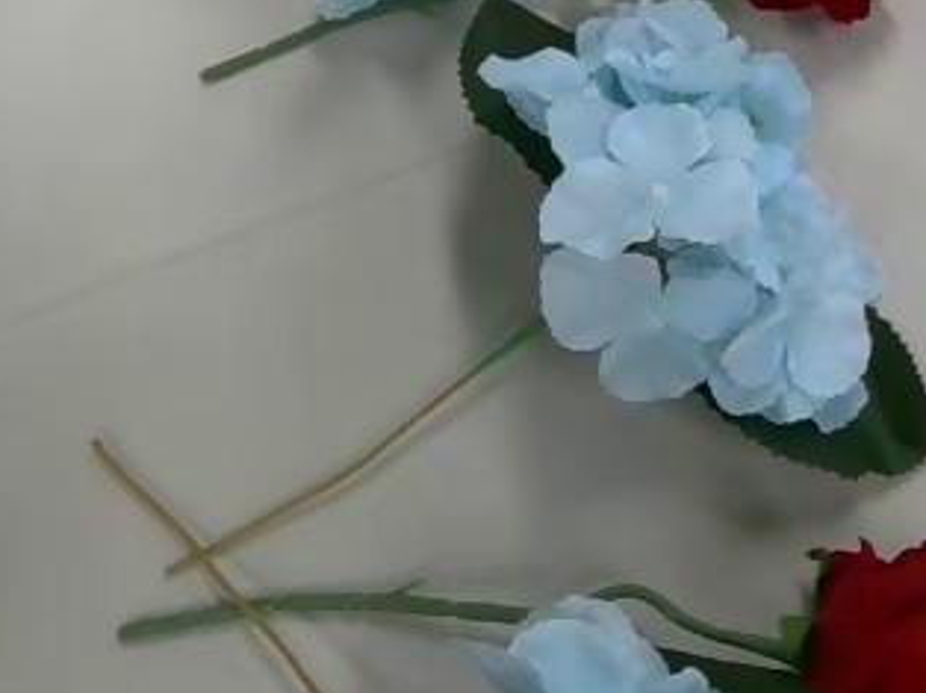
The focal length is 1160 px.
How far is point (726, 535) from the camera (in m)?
0.387
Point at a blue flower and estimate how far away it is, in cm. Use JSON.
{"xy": [685, 199], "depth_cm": 34.8}
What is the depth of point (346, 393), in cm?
44.4
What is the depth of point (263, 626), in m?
0.404
